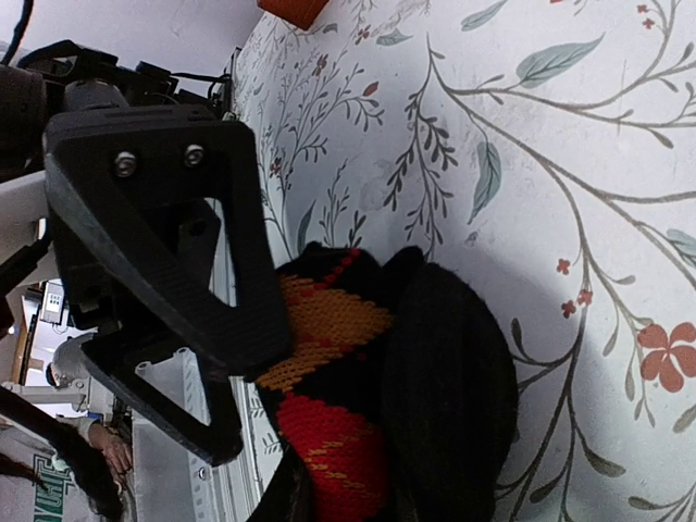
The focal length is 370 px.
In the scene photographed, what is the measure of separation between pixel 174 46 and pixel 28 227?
1.887 ft

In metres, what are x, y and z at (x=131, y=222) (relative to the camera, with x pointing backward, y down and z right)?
(-0.076, -0.008, -0.051)

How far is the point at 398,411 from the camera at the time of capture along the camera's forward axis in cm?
7.4

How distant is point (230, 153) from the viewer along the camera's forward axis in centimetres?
10.4

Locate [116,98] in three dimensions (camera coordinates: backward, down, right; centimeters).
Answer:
(-15.5, -8.3, -12.2)

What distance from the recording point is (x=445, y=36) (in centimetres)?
13.5

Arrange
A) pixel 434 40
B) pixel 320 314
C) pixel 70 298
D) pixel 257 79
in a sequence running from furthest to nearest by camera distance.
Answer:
pixel 257 79
pixel 434 40
pixel 70 298
pixel 320 314

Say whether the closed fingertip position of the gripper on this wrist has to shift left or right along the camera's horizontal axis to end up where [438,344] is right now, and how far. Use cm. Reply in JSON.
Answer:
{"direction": "right", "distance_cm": 1.9}

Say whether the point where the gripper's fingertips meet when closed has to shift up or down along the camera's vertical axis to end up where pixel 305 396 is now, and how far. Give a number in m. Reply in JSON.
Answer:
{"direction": "up", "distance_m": 0.021}

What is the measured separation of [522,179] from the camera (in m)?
0.096

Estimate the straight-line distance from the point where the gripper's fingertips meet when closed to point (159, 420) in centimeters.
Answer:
7.5

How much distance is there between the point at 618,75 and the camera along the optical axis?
7.4 centimetres

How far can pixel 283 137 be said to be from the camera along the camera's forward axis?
246 mm

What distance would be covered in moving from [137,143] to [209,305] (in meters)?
0.051

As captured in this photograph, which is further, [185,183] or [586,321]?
[185,183]

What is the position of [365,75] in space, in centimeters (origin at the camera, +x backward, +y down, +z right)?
(-17.9, -9.6, 0.8)

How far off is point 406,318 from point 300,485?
46mm

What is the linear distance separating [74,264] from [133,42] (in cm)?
60.2

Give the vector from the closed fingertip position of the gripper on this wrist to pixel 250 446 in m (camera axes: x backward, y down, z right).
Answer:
(-0.089, 0.052, -0.056)

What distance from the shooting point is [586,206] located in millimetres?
79

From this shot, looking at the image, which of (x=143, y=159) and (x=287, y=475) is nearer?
(x=287, y=475)

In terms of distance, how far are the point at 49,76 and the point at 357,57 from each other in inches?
7.39

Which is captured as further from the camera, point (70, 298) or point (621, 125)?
point (70, 298)

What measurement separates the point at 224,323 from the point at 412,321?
43 millimetres

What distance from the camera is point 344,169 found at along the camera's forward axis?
17.1 centimetres

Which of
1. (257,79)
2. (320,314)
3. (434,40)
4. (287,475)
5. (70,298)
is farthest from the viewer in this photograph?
(257,79)

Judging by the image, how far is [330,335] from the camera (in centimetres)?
8.6
